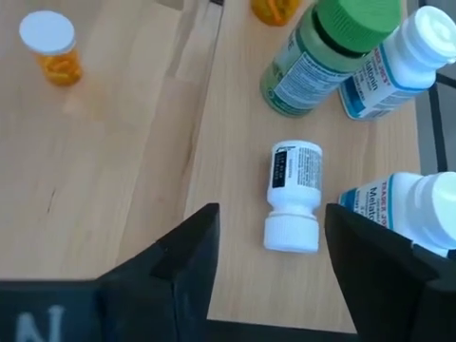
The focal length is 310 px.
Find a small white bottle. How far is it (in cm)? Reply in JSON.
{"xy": [292, 196], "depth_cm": 18.3}
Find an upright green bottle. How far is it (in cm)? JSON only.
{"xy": [326, 52], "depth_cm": 17.6}
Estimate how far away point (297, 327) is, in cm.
19.0
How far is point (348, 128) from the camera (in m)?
0.252
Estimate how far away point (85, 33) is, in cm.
36.4
